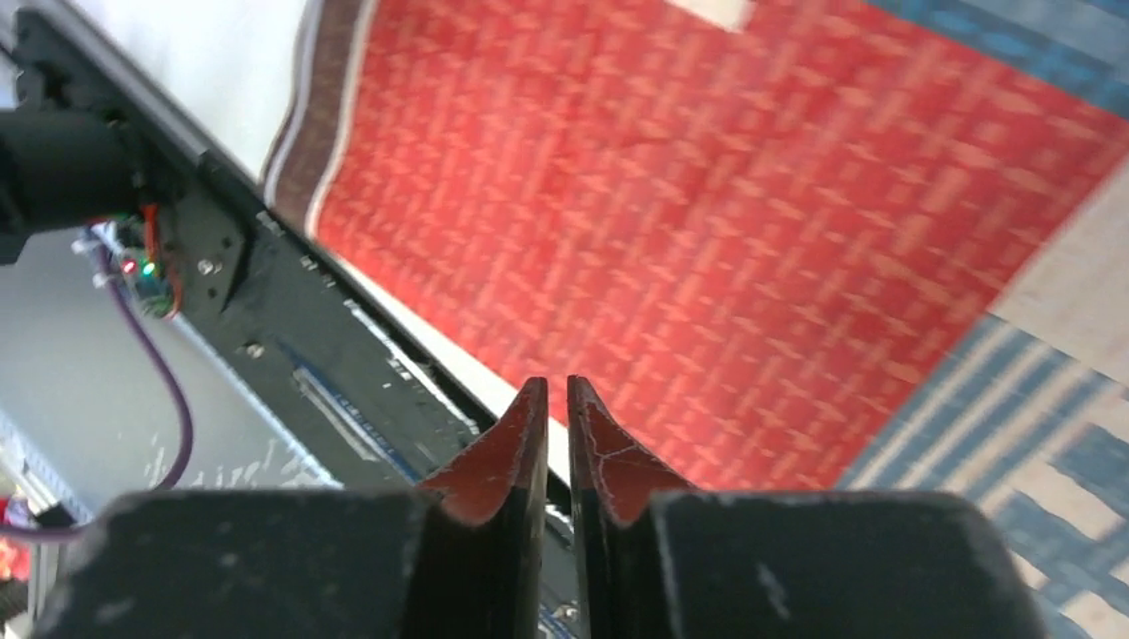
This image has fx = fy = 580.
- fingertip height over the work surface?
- about 7.9 centimeters
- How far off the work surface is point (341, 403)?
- about 0.0 centimeters
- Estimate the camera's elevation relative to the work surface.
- about 19.7 centimeters
